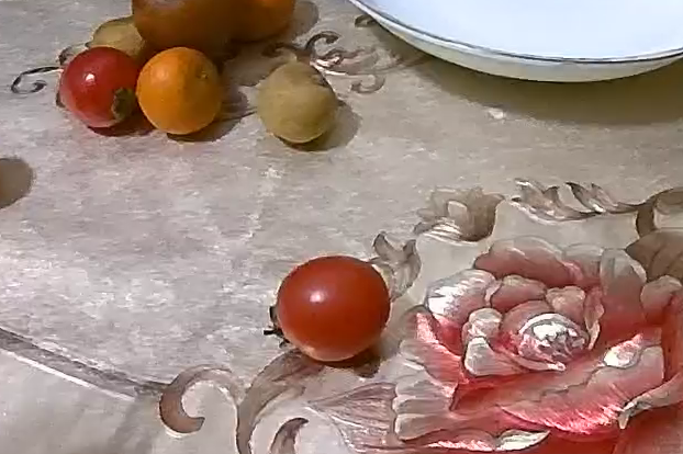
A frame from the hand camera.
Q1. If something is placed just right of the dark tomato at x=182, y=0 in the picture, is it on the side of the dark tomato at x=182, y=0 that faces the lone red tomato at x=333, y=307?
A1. Yes

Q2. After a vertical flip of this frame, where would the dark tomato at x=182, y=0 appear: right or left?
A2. Left

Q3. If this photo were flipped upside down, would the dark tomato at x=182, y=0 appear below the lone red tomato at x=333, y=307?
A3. Yes

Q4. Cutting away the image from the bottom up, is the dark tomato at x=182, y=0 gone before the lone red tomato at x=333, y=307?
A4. No

